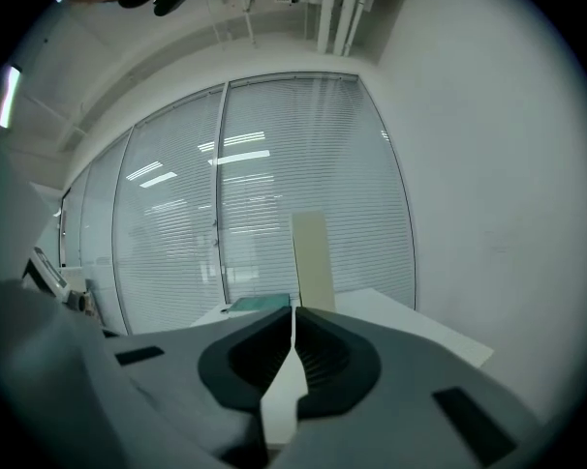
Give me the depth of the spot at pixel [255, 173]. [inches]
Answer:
29.7in.
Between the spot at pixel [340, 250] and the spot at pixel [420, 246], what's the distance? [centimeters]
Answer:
47.9cm.
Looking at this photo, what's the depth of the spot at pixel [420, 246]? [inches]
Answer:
26.4in.
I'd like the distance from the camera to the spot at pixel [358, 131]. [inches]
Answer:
29.8in.
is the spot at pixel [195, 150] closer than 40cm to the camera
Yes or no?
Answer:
No.
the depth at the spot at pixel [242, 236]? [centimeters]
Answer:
73.6cm.
